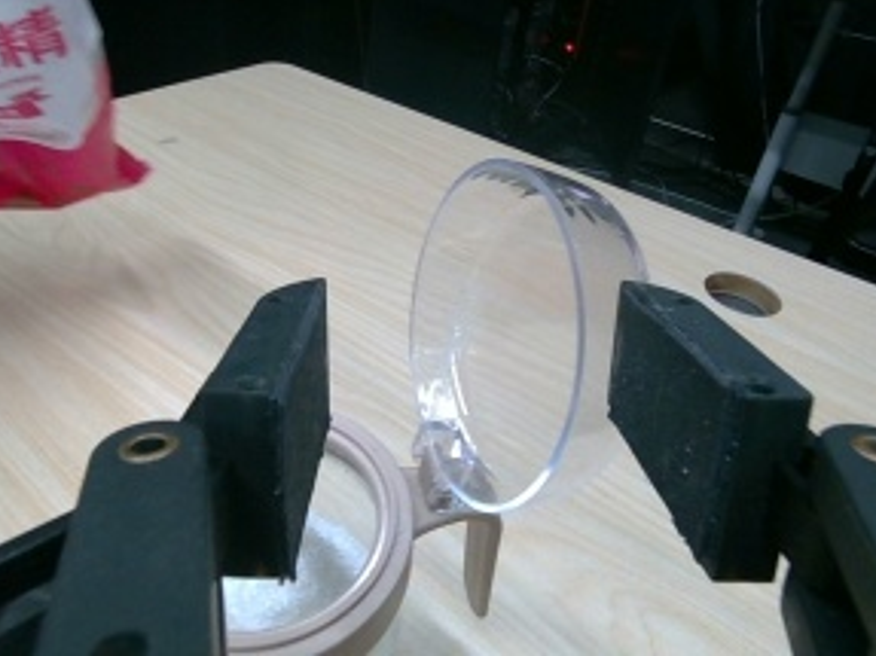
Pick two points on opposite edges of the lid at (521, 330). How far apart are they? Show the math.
Physical span ≈ 7.3 cm
Edge pixels: (491, 512), (548, 172)
Apparent span = √((548 − 491)² + (512 − 172)²) = 345 px
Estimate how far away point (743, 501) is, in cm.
7.3
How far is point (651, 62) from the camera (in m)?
1.628
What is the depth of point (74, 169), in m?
0.326
